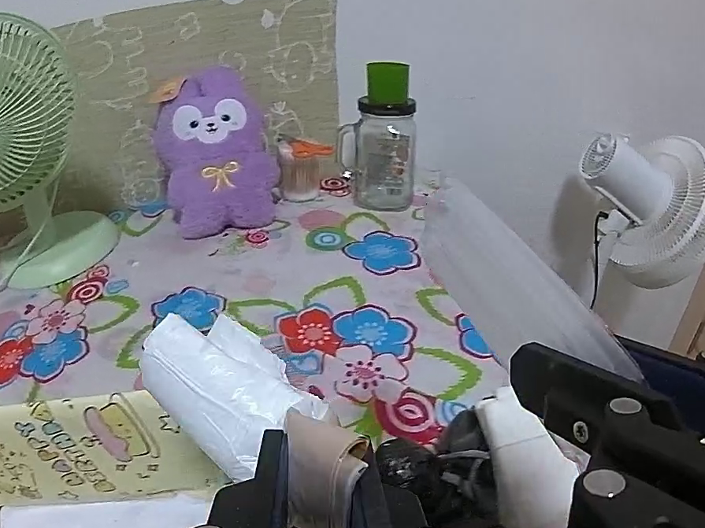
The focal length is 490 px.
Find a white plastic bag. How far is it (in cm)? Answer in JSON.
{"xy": [220, 392], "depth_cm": 13.2}
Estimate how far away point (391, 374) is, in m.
0.374
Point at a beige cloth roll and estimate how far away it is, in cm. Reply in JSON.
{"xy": [318, 467], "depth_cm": 10.6}
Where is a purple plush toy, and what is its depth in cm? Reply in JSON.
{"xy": [216, 153], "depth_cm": 53.6}
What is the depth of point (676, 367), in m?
0.093
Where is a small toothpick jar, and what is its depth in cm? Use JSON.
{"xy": [301, 172], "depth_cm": 61.1}
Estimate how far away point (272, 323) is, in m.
0.432
